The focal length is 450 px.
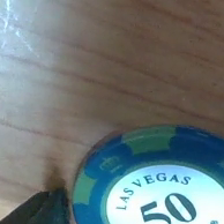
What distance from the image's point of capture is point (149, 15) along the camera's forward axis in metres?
0.074

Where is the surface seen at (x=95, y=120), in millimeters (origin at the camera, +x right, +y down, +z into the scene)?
(-3, 1, 88)

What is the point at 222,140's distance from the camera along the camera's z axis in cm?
8.6

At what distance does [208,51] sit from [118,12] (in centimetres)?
1.7

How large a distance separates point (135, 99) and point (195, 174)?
0.018 meters

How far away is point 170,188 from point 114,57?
0.092 ft

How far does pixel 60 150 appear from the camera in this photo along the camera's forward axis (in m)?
0.093

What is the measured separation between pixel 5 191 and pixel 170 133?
0.128 ft

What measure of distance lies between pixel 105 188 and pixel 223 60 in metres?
0.035

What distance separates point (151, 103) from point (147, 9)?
0.018m

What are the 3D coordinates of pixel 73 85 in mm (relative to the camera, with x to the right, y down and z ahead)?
(-7, -5, 84)

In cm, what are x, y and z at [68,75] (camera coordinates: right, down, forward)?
(-0.8, -0.7, 8.3)

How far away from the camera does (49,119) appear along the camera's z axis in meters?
0.089

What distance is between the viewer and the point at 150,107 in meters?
0.085

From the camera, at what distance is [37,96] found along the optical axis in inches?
3.42

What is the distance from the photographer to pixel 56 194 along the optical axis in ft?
0.319

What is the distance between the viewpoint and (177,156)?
0.085 m

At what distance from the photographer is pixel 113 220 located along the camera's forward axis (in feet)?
0.315
